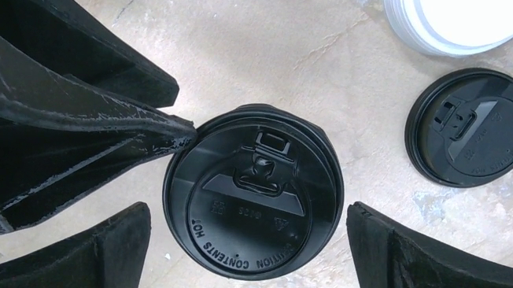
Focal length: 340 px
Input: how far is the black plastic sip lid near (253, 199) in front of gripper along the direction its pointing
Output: roughly 1.0 centimeters
